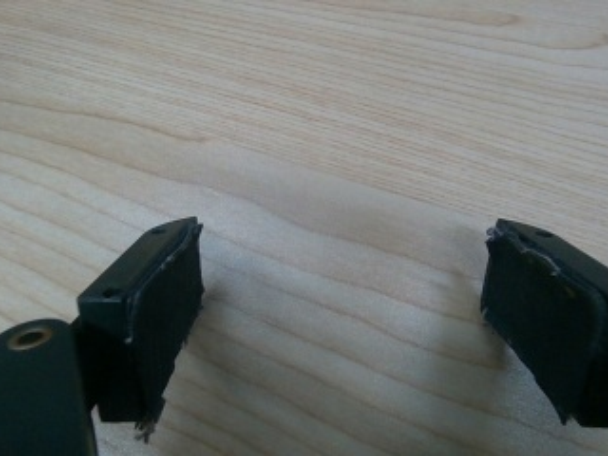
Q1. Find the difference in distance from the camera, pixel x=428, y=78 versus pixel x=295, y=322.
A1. 3.9 cm

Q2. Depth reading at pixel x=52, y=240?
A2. 11.5 cm

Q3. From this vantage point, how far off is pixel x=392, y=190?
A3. 12.3 cm

